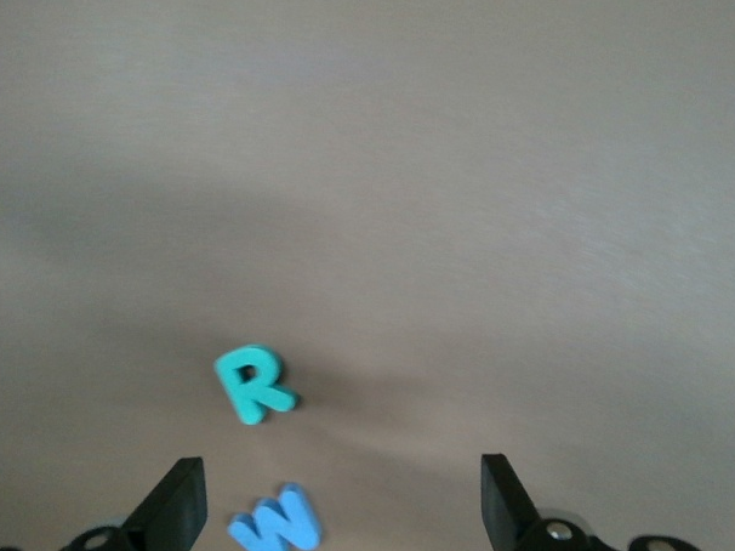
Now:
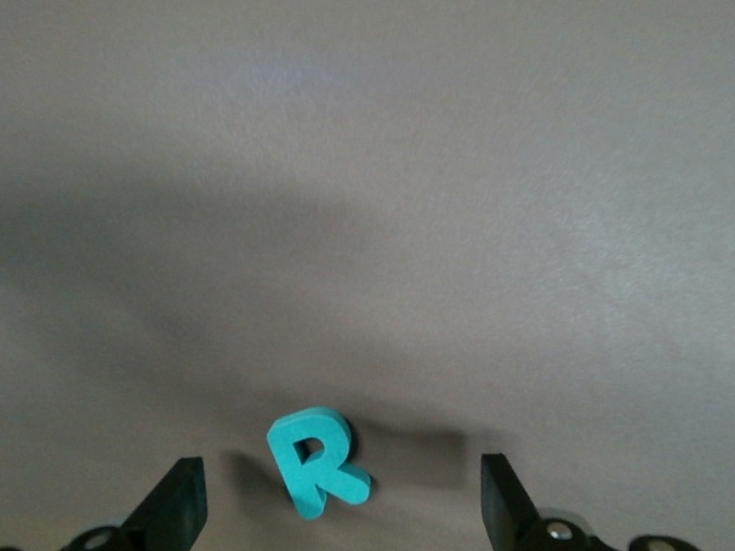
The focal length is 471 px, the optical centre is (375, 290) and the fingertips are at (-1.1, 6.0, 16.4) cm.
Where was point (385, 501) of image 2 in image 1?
[309, 412]
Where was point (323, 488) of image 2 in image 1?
[258, 400]
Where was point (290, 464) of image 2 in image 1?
[232, 384]
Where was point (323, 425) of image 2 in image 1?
[259, 356]
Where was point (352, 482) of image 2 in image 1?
[281, 396]
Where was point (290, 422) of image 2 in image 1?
[233, 354]
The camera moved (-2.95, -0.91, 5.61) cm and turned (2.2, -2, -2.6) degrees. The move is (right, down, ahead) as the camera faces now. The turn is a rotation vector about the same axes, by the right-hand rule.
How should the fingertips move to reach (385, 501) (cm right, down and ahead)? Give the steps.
Same point in image 1: (309, 412)
Lens distortion: small
Without the rotation = (309, 412) rotated by (-2.2, 2, 2.6) degrees = (319, 428)
Shift in y = 428 − 501 = -73 px
Pixels from centre = 428 − 290 = 138 px
Depth = (focal length × move down − pixels from centre × move ahead) ÷ shift = (471 × (-0.91) − 138 × 5.61) ÷ (-73) = (-428.61 − 774.18) ÷ (-73) = -1202.79 ÷ (-73) = 16.5 cm
Right of the camera = (x − centre x) × depth ÷ focal length = (385 − 375) × 16.5 ÷ 471 = 0.4 cm
Down from the camera = (y − centre y) × depth ÷ focal length = (501 − 290) × 16.5 ÷ 471 = 7.4 cm
Offset = (right, down, depth) − fingertips = (0.4, 7.4, 16.5) − (-1.1, 6.0, 16.4) = (1.5, 1.4, 0.1) cm
Between the fingers? maybe
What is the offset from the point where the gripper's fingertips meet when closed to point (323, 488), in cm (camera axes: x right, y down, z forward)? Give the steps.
Same point in image 1: (258, 400)
Lens distortion: small
Without the rotation = (258, 400) rotated by (-2.2, 2, 2.6) degrees = (269, 413)
Shift in y = 413 − 488 = -75 px
Pixels from centre = 413 − 290 = 123 px
Depth = (focal length × move down − pixels from centre × move ahead) ÷ shift = (471 × (-0.91) − 123 × 5.61) ÷ (-75) = (-428.61 − 690.03) ÷ (-75) = -1118.64 ÷ (-75) = 14.9 cm
Right of the camera = (x − centre x) × depth ÷ focal length = (323 − 375) × 14.9 ÷ 471 = -1.6 cm
Down from the camera = (y − centre y) × depth ÷ focal length = (488 − 290) × 14.9 ÷ 471 = 6.3 cm
Offset = (right, down, depth) − fingertips = (-1.6, 6.3, 14.9) − (-1.1, 6.0, 16.4) = (-0.5, 0.3, -1.5) cm
Between the fingers? yes
